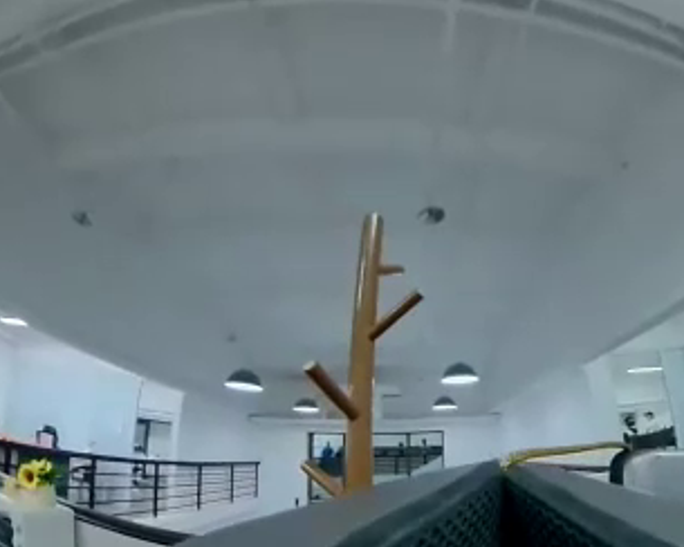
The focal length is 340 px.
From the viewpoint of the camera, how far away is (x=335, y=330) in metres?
5.966

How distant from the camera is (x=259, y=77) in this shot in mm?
2479

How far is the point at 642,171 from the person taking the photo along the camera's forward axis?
188.9cm

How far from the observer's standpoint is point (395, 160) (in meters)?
2.931

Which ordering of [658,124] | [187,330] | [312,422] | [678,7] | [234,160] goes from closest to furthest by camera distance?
[678,7], [658,124], [234,160], [187,330], [312,422]

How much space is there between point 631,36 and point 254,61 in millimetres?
2466

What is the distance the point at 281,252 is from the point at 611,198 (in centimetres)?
375.4

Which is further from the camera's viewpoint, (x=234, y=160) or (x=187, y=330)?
(x=187, y=330)

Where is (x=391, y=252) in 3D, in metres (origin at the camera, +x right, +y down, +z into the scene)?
(0.580, -0.262, 4.161)

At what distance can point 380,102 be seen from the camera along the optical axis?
2462mm

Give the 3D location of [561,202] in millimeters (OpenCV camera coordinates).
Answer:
(2118, -770, 2861)

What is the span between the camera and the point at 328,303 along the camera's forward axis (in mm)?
5303

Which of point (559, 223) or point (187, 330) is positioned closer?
point (559, 223)

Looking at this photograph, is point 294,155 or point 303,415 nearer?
point 294,155

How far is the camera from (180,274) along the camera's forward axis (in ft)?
17.049

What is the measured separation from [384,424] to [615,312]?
5830 millimetres

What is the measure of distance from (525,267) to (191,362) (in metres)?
5.975

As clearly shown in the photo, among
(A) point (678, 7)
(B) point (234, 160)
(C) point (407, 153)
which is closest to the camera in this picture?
(A) point (678, 7)

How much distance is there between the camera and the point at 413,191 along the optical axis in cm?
322.7

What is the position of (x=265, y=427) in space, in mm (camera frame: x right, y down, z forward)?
(-1883, 3375, 7727)

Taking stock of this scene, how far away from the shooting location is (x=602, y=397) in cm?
298.5

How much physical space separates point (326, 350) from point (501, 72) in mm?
5657

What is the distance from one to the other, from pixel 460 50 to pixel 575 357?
3188 millimetres
